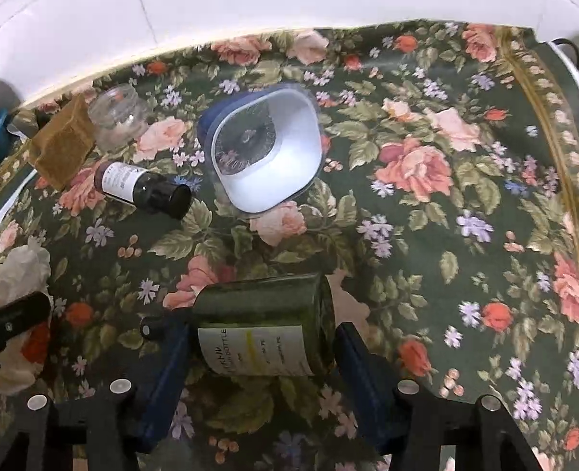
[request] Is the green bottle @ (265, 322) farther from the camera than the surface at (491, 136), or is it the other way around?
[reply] The surface at (491, 136)
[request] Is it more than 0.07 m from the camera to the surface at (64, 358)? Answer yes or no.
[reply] Yes
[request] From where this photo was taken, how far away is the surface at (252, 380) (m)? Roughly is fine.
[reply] ~0.13 m
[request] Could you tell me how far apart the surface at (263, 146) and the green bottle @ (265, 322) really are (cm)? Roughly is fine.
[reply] ~12 cm
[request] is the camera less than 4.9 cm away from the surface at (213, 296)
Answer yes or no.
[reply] No
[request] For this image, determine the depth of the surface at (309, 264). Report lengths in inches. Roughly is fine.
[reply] ~6 in
